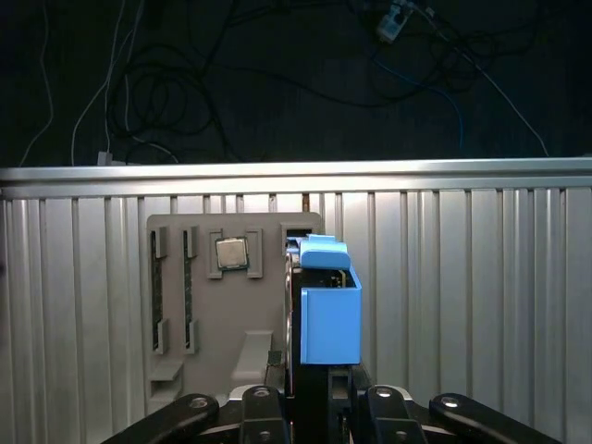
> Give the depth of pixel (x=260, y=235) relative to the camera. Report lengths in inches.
16.7in.
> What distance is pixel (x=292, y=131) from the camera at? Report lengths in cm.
126.4cm.
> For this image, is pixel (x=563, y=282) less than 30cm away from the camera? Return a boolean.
False
